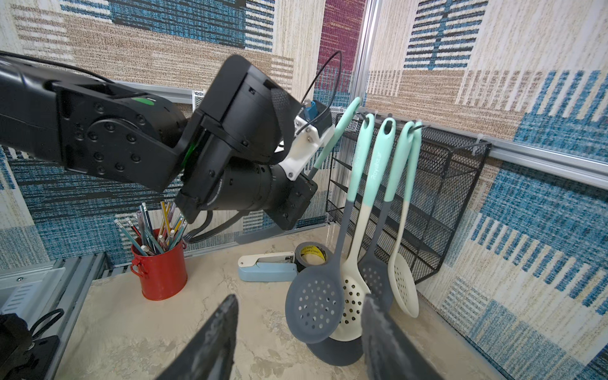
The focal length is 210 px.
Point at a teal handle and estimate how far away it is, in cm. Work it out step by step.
Pixel: (385, 139)
Opposite edges: (368, 205), (390, 117)
Span in the image = √((390 - 368)² + (205 - 117)²) = 91 px
Actual span ≈ 11.0 cm
Distance from the camera = focal length × actual span / span in the image = 210 × 11.0 / 91 = 25.4 cm
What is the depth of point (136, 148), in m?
0.15
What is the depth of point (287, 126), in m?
0.18
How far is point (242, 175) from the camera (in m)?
0.19
